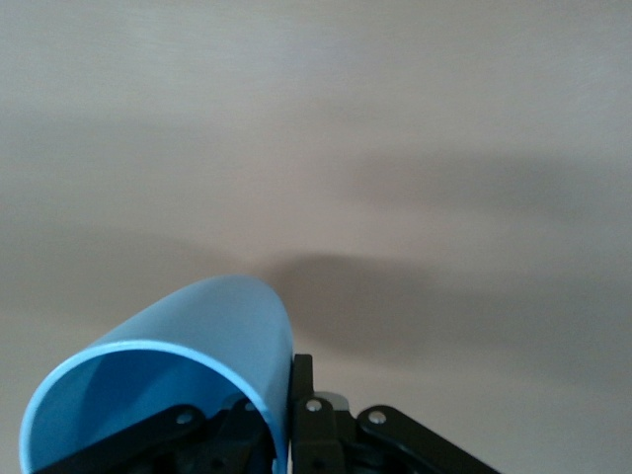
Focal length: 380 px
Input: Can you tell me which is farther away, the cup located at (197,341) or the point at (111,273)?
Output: point at (111,273)
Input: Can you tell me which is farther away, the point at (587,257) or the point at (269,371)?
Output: point at (587,257)
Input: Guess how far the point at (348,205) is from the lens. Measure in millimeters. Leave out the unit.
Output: 236
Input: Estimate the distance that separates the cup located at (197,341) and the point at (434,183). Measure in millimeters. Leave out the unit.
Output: 166
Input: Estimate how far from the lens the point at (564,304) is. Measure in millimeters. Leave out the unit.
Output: 241
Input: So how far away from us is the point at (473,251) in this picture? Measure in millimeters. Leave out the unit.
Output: 236
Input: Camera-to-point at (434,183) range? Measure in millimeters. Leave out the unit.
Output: 226
